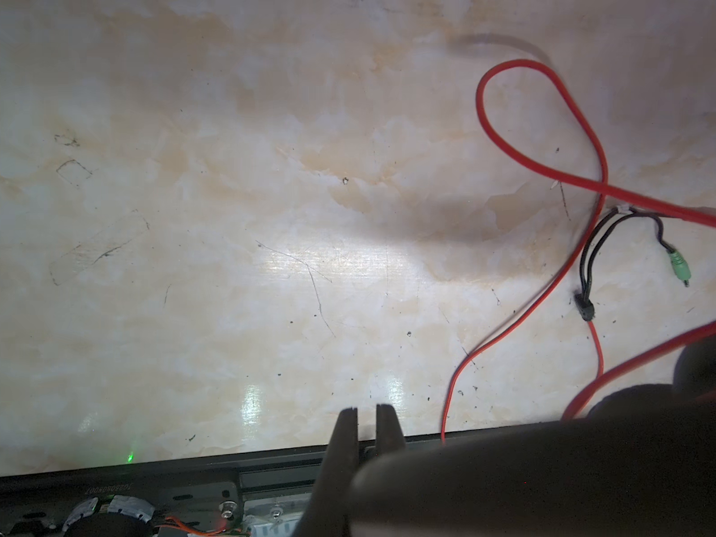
[request] distance camera the spot at pixel column 95, row 450
[a] 25.0 cm [b] 49.4 cm [c] 12.6 cm [d] 6.4 cm
[reply] [a]
[request] please estimate depth for the spot at pixel column 111, row 416
[a] 10.7 cm [b] 15.9 cm [c] 23.7 cm
[reply] [c]
[request] Quick check: how far is the spot at pixel column 232, row 41 from the spot at pixel column 111, row 416?
[a] 3.7 cm [b] 13.6 cm [c] 26.0 cm [d] 7.1 cm
[reply] [c]
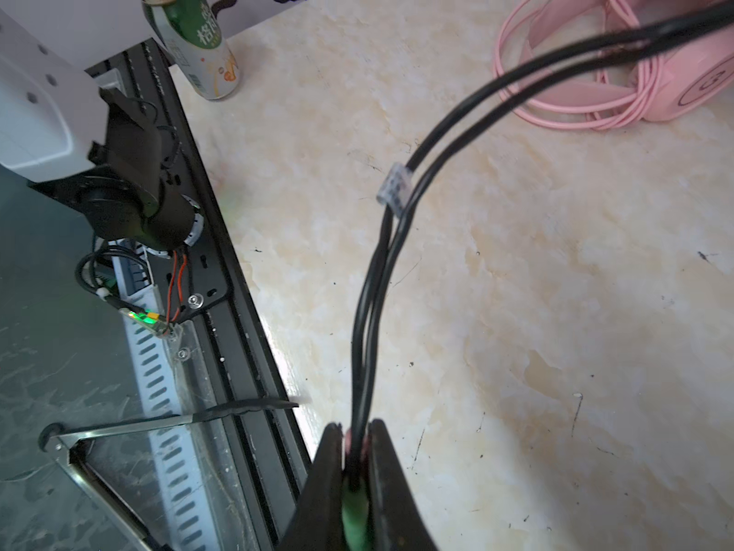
[request] distance camera the spot at pixel column 216, row 524
[a] 26.9 cm [b] 13.8 cm [c] 52.5 cm
[reply] [a]
[request] please estimate depth for the spot at pixel column 325, row 73
[a] 64.9 cm [b] 105.6 cm [c] 39.8 cm
[reply] [c]
[request] Quick check: how far is the spot at pixel column 551, row 255 from the spot at pixel column 707, row 489?
[a] 10.6 cm [b] 20.2 cm
[reply] [b]
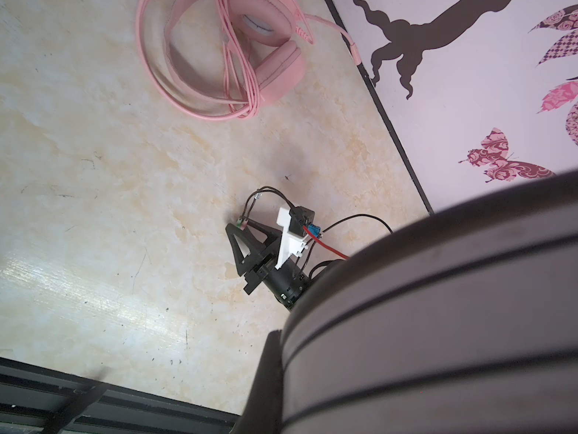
[request] distance camera the spot at pixel column 426, row 11
[a] 43.1 cm [b] 22.9 cm
[reply] [a]
[request] please estimate depth for the spot at pixel column 372, row 214
[a] 66.6 cm [b] 107.2 cm
[reply] [a]
[request] Quick check: how far is the spot at pixel column 64, row 267 from the spot at pixel column 179, row 260?
[a] 8.2 cm [b] 13.8 cm
[reply] [b]
